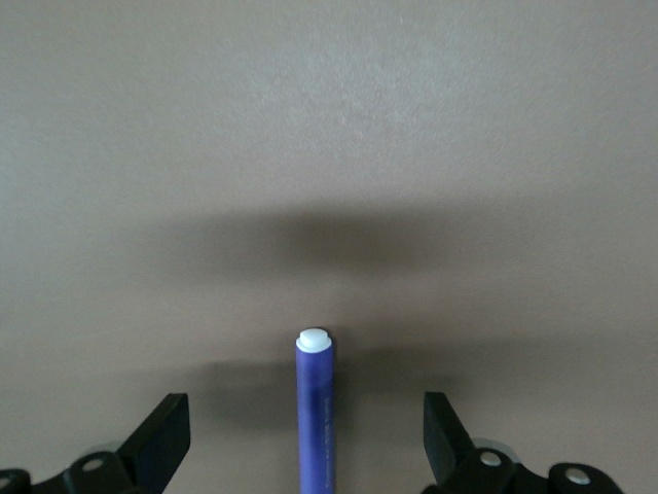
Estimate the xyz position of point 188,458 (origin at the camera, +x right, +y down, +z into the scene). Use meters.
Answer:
(-0.069, 0.099, 0.189)

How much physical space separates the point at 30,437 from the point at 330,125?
20.4 cm

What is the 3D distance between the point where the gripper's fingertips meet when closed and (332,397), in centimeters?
1.4

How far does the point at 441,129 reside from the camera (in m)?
0.154

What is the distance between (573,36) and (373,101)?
76mm

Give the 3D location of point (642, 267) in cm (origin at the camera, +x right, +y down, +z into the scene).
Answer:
(12.6, 0.6, 16.0)

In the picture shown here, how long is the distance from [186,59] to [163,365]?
0.131 metres

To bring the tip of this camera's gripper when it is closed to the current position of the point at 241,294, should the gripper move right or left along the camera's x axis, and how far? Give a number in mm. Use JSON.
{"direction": "left", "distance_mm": 29}

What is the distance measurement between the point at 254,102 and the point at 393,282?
0.091 meters

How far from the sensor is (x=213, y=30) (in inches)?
5.93

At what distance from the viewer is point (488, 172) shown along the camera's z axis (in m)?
0.156

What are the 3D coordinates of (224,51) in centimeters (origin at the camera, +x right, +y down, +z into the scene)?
(-4.1, -7.7, 15.2)

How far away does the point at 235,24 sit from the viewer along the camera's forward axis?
0.491 feet

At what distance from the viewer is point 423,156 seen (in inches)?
6.14

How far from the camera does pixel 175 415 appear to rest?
138 mm

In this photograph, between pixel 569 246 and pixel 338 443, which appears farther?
pixel 338 443

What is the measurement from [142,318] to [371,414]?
0.364 ft

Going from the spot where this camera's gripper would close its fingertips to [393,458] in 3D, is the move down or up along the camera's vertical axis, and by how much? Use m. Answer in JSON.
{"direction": "down", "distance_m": 0.034}

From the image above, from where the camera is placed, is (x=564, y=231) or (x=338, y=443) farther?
(x=338, y=443)

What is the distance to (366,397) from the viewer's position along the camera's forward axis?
178 millimetres

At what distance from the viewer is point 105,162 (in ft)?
0.534

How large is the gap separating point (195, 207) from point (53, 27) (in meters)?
0.086

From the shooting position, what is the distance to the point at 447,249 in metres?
0.163

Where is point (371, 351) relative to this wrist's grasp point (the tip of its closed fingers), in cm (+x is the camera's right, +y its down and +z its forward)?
(2.7, -1.9, 0.9)
